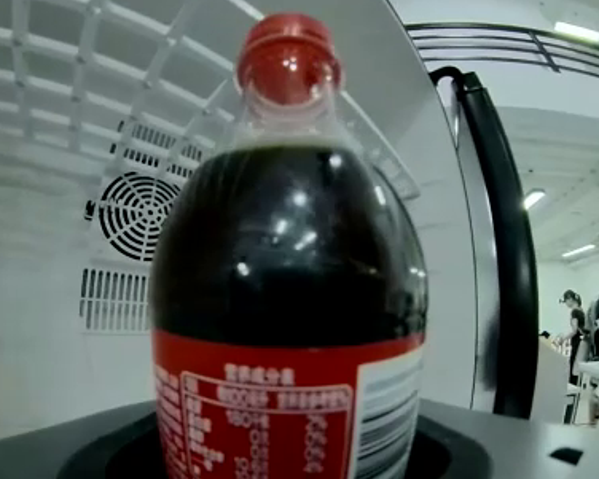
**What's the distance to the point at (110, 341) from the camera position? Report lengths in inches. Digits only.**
5.7

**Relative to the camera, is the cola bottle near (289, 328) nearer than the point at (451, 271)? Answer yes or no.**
yes

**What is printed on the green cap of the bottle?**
The cap of the bottle is red, not green.

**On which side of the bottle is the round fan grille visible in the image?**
On the left side.

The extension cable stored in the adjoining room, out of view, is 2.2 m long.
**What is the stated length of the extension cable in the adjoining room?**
The extension cable is stated to be 2.2 m long.

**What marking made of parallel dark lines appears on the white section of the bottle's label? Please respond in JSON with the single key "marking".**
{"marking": "barcode"}

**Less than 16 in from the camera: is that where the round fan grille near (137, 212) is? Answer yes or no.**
yes

